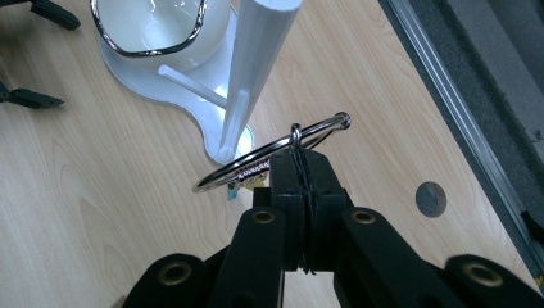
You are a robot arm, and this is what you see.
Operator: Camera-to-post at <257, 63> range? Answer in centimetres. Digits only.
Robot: 11.7
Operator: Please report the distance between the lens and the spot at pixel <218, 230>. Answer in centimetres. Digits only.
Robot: 31.8
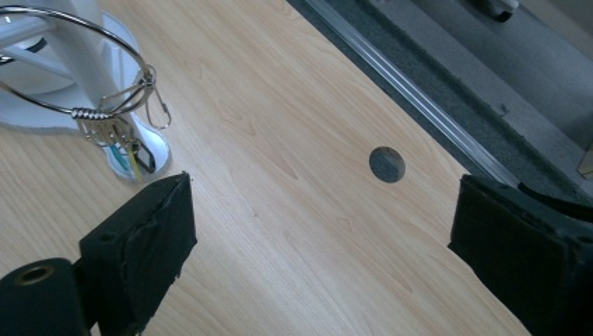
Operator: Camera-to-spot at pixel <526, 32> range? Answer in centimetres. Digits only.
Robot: 154.3
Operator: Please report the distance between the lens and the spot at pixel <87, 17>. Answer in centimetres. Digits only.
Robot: 27.4
